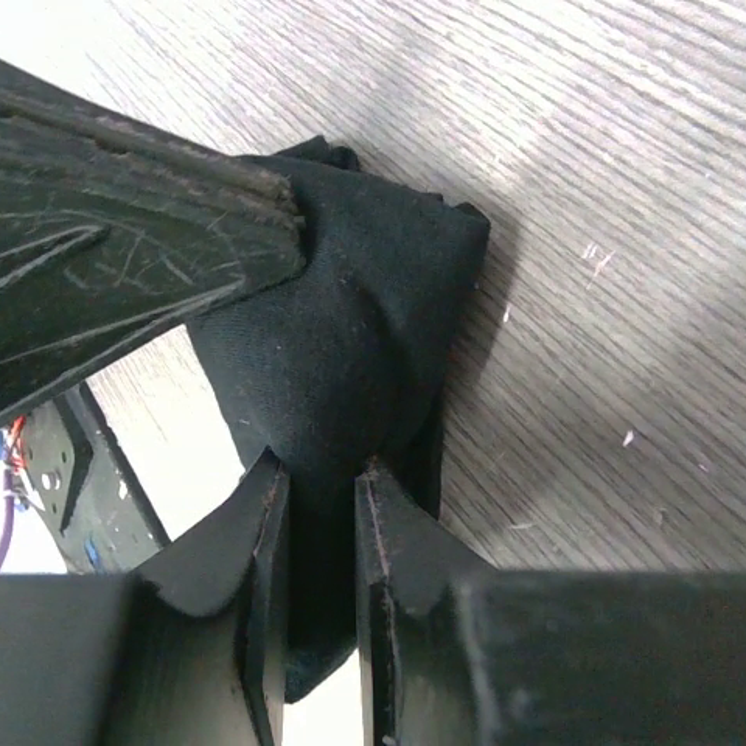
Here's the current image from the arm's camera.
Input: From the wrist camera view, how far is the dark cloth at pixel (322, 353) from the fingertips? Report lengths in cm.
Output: 3 cm from the fingertips.
